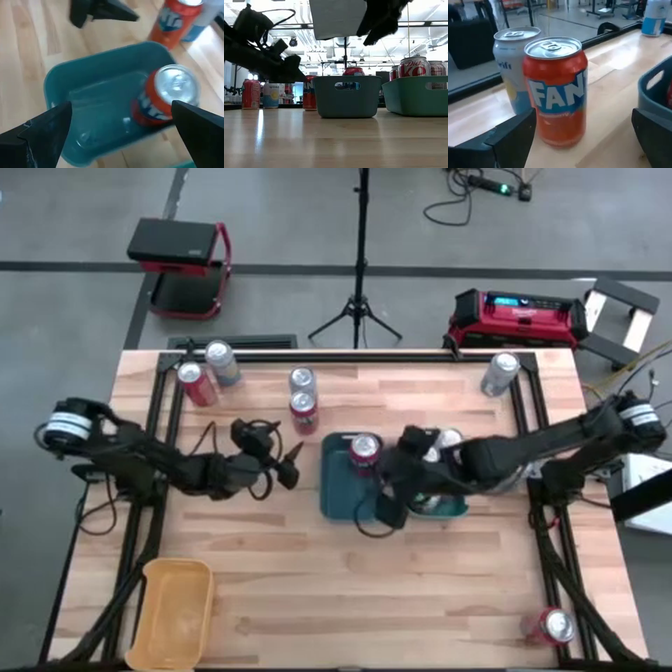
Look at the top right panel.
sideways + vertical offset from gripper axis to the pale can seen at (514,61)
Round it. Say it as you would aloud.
Left: eight centimetres, then up: two centimetres
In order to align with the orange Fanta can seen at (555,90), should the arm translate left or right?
Left
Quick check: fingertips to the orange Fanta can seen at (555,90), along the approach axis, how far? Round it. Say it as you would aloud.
Three centimetres
